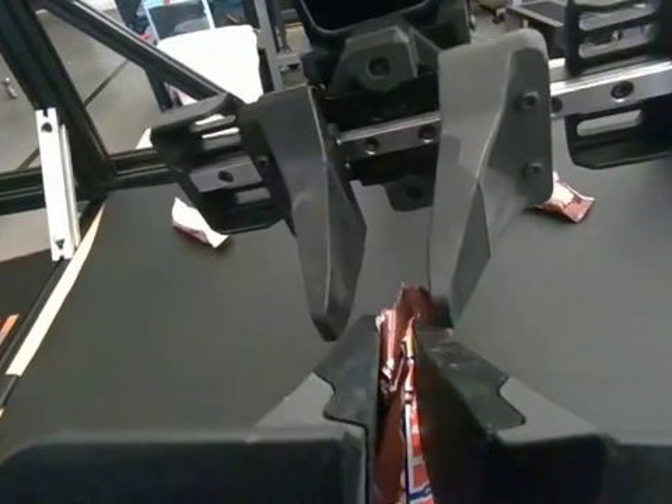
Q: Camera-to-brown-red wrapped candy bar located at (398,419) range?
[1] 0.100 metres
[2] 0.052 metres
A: 1
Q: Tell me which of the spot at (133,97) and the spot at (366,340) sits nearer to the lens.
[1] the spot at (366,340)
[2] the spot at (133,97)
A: 1
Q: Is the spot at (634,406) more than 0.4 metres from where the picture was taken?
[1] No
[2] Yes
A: 1
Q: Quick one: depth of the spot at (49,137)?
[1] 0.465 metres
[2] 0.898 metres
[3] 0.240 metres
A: 1
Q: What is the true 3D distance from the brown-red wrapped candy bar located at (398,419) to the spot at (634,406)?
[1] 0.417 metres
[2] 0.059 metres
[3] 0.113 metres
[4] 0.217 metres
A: 4
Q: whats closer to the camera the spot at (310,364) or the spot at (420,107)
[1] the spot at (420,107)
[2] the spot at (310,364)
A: 1
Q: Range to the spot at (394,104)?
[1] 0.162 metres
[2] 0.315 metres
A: 1
